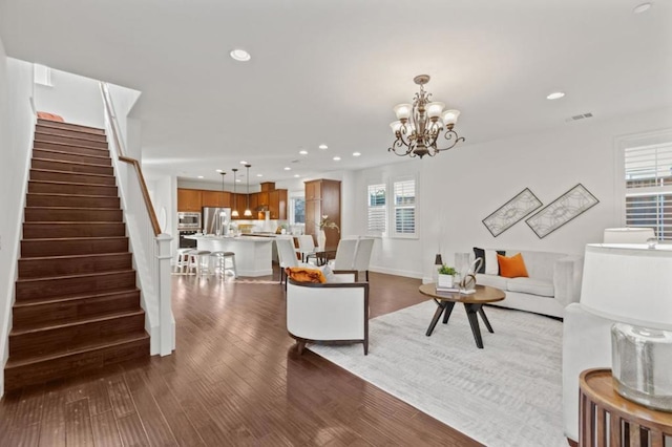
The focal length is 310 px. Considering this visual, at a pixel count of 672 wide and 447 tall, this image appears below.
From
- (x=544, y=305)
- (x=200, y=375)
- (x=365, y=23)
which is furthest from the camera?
(x=544, y=305)

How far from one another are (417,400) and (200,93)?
12.0 feet

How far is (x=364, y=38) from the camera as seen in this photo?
7.80ft

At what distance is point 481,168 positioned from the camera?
5656 mm

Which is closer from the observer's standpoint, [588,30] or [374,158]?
[588,30]

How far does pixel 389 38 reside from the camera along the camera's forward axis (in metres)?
2.38

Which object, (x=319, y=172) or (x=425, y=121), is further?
(x=319, y=172)

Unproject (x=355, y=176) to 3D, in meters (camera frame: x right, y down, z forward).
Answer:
(0.52, -1.26, 8.34)

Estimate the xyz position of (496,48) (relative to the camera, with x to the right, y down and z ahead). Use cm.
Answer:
(131, -143, 254)

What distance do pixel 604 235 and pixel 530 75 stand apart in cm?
233

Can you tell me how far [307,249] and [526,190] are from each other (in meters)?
4.50

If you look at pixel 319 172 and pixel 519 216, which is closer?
pixel 519 216

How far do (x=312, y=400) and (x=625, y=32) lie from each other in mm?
3596

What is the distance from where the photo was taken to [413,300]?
5.07 m

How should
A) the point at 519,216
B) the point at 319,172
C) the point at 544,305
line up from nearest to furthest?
the point at 544,305 < the point at 519,216 < the point at 319,172

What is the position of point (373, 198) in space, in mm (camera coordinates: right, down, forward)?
(959, -635, 7980)

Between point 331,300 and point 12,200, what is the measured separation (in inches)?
122

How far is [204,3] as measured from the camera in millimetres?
2016

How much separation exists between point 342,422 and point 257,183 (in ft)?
33.7

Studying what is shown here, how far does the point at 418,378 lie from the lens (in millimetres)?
2555

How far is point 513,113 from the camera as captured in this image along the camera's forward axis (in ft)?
13.4

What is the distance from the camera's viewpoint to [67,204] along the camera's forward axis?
390cm

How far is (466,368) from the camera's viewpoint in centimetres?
272
